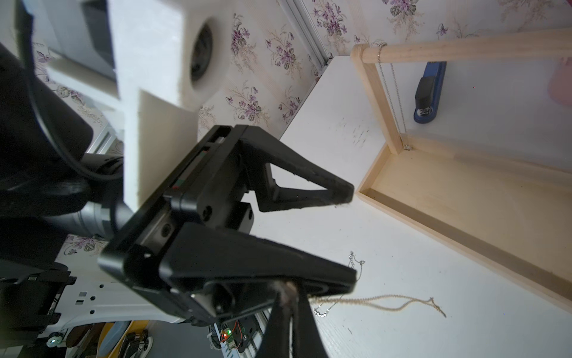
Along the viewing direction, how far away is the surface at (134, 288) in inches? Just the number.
3.3
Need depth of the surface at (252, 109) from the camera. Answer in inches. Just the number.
28.0
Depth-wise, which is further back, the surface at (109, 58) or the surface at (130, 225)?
surface at (130, 225)
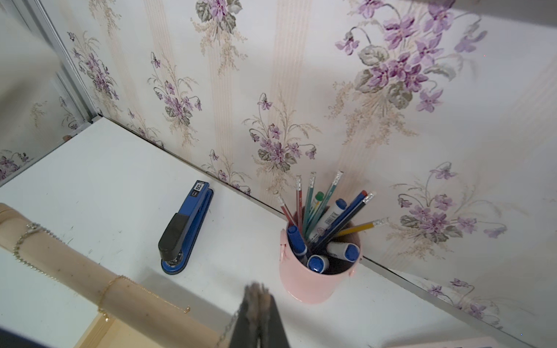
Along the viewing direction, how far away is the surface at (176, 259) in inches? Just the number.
15.0
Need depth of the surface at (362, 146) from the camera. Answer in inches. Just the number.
12.9
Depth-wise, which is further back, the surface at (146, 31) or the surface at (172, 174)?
surface at (172, 174)
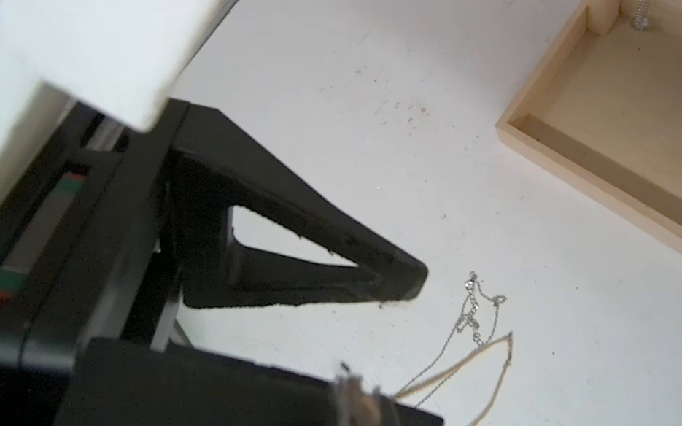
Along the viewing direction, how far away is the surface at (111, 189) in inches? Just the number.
4.3
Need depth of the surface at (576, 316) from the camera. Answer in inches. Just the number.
14.5
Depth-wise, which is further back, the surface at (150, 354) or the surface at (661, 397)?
surface at (661, 397)
